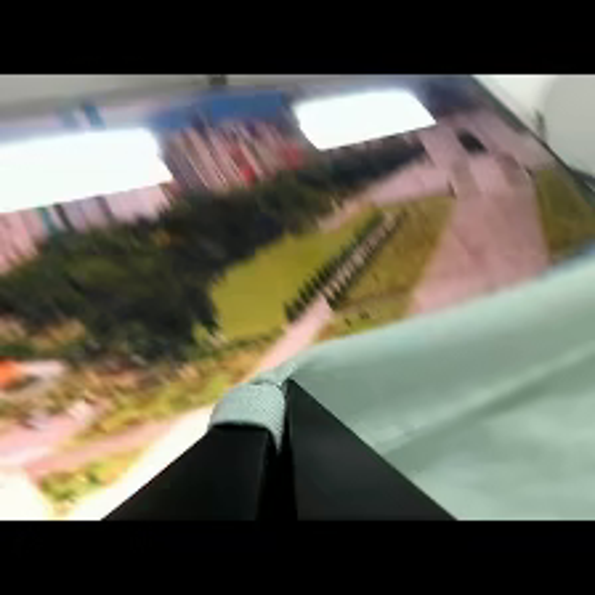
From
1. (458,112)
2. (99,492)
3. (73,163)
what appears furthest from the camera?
(458,112)

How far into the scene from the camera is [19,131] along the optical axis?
907 mm

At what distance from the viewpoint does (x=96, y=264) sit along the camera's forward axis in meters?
0.808

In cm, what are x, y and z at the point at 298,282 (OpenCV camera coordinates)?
(3.0, -3.5, 88.5)

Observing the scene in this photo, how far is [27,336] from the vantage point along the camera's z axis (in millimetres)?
723

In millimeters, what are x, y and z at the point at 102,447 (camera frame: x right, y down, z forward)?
(-184, 147, 672)

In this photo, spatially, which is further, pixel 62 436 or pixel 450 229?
pixel 450 229

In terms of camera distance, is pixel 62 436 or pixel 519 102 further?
pixel 519 102

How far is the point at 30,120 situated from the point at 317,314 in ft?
1.648

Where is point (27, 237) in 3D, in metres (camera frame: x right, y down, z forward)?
(-0.314, -0.089, 0.803)

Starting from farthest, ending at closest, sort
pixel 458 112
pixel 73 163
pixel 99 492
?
pixel 458 112
pixel 73 163
pixel 99 492

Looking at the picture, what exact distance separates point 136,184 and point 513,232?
63.2 centimetres

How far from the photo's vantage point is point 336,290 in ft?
2.937

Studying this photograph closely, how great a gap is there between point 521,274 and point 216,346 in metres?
0.538

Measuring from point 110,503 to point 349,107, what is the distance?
82.7 cm

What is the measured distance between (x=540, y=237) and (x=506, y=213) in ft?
0.233

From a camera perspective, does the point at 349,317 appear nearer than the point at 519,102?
Yes

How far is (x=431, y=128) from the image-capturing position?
1.200 meters

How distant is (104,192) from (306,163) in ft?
1.104

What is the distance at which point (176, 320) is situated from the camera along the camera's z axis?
79.2cm

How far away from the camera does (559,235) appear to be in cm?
111.7

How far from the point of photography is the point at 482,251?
40.87 inches

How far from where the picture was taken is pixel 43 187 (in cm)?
85.9
